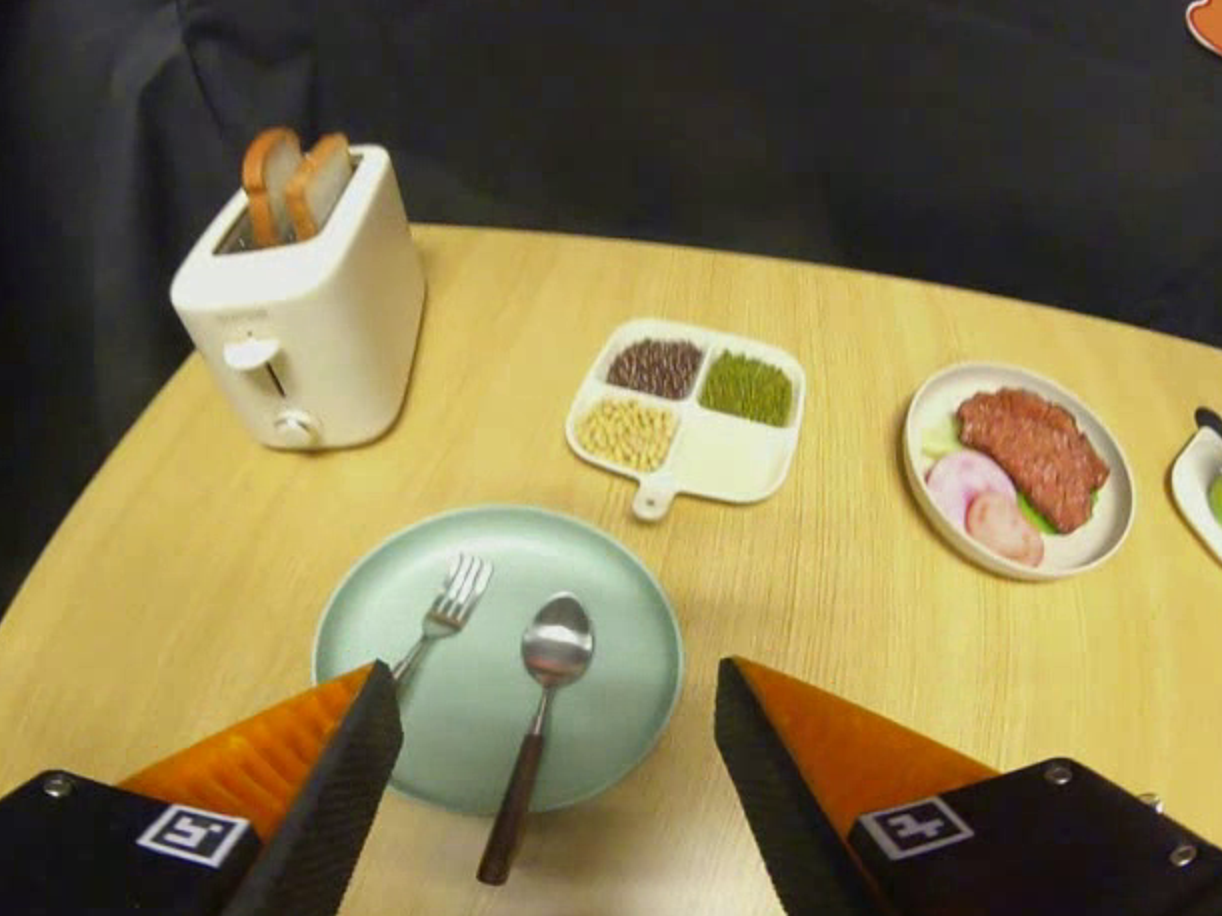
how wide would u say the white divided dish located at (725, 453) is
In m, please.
around 0.164 m
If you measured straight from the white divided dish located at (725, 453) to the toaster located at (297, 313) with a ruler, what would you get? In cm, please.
around 29.2 cm
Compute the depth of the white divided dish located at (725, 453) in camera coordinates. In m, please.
around 0.435 m
